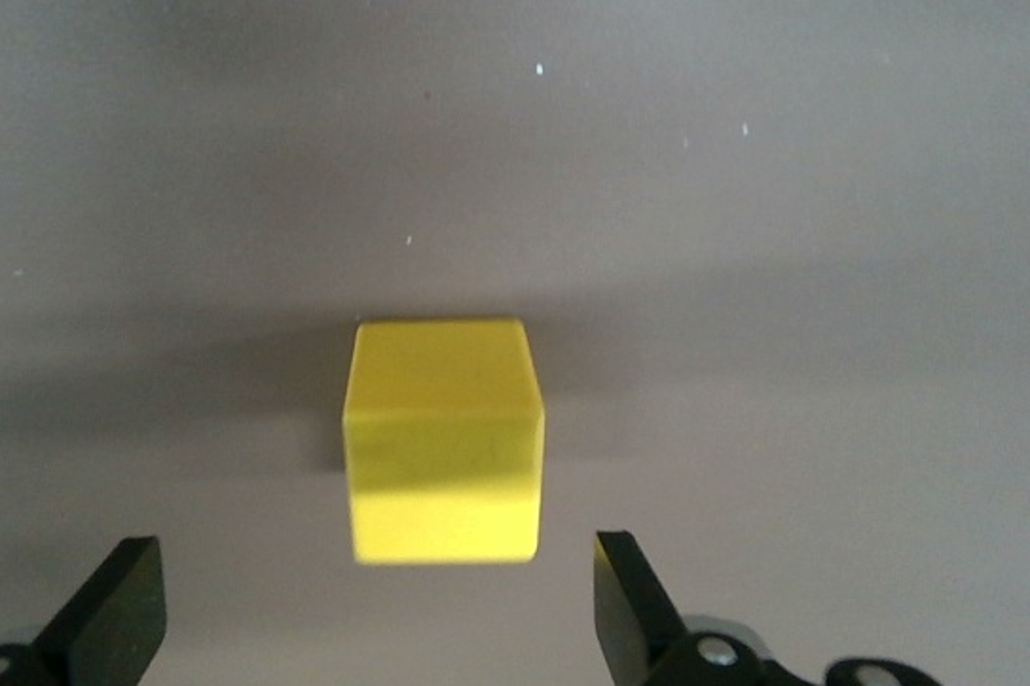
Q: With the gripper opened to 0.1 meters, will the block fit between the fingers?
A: yep
